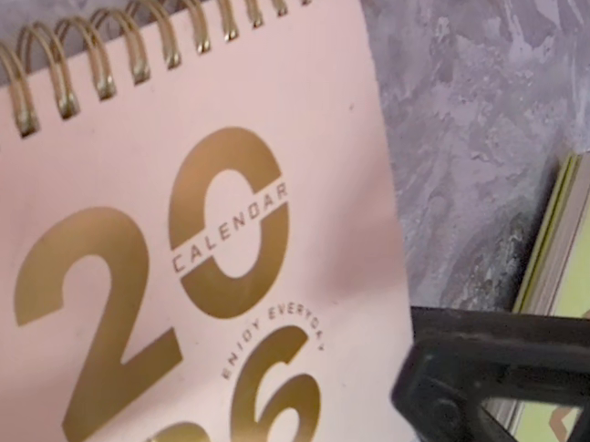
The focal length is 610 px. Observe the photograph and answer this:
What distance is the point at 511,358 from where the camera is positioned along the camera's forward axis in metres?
0.13

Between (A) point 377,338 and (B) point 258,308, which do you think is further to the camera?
(A) point 377,338

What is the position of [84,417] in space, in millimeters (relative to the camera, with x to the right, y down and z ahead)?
(-36, 32, 101)

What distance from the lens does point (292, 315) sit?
147mm

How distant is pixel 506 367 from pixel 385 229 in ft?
0.17

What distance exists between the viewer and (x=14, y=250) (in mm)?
89

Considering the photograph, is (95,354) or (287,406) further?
(287,406)

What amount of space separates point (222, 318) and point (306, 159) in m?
0.04

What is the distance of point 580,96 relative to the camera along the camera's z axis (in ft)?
1.15

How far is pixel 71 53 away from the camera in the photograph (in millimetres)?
112

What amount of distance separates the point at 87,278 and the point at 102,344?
1.2cm

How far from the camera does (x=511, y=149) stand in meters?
0.29

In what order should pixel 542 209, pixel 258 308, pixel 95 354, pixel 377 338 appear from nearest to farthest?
1. pixel 95 354
2. pixel 258 308
3. pixel 377 338
4. pixel 542 209

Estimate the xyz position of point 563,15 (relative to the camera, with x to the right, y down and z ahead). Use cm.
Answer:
(10.6, -8.1, 32.1)

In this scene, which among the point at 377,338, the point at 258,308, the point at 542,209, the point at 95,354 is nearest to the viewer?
the point at 95,354

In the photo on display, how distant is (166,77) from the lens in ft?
0.38

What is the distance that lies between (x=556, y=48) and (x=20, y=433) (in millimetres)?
288

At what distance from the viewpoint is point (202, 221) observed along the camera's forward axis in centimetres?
12.3

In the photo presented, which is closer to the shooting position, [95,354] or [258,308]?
[95,354]

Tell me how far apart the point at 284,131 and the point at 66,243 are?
0.06 meters

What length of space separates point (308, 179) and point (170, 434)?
0.06 metres

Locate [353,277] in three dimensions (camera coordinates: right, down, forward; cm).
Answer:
(1.2, 1.4, 16.6)

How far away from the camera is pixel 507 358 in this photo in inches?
5.24
